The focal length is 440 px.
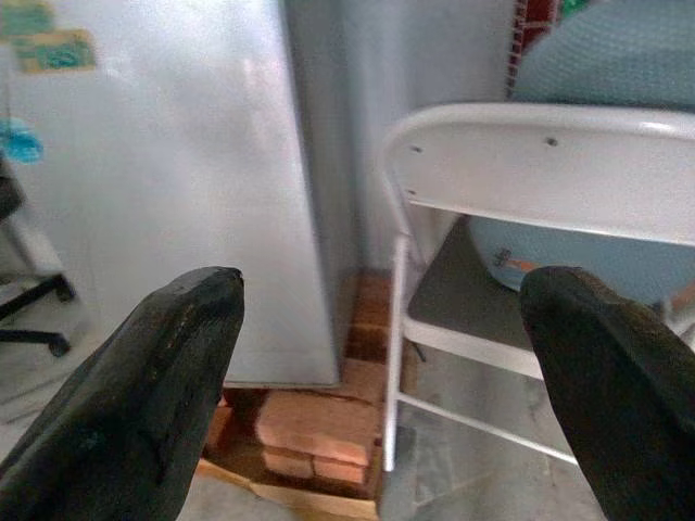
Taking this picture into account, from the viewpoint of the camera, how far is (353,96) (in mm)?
901

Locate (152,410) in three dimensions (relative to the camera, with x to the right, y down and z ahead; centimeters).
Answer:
(-2.8, 2.2, 6.2)

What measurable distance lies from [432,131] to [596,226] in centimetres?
21.1

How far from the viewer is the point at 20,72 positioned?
54.7 cm

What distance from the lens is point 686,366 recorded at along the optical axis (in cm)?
6.2

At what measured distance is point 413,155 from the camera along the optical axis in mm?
507

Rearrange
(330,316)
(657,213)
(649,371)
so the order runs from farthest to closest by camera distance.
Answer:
(330,316)
(657,213)
(649,371)

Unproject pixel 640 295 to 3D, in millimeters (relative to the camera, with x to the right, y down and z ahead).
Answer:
(388, 55, 580)

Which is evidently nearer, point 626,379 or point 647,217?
point 626,379

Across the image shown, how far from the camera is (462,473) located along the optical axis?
0.843 metres

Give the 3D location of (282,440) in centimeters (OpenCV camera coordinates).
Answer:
(-11.4, 32.6, 76.6)

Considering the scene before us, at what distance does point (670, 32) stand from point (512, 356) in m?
0.398

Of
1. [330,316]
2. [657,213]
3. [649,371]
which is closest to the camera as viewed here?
[649,371]

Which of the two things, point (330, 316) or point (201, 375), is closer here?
point (201, 375)

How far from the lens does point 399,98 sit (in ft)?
2.923

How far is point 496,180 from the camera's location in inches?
19.18

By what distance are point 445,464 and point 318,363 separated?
33.5cm

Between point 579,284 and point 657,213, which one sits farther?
point 657,213

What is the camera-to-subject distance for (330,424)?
29.87 inches

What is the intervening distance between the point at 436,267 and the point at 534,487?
0.464 meters

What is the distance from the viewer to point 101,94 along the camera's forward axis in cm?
54.1

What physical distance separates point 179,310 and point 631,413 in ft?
0.234

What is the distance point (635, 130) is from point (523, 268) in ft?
0.893
